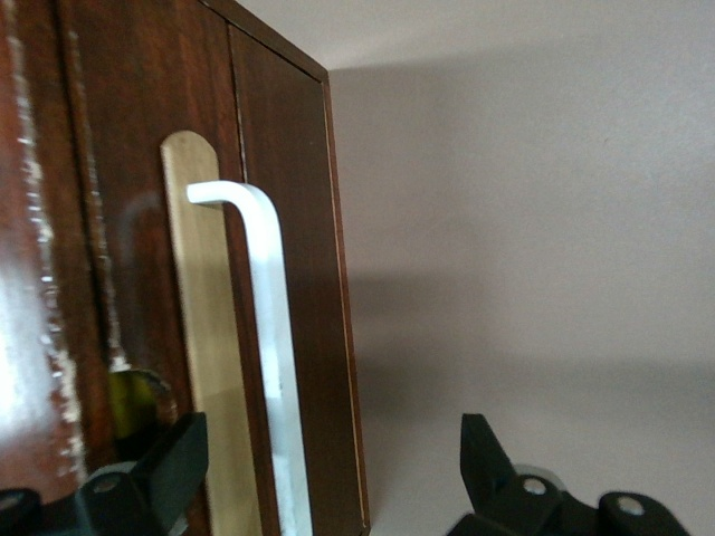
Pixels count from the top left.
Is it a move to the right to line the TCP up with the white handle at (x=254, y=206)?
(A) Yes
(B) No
B
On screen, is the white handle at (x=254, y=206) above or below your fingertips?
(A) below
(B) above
B
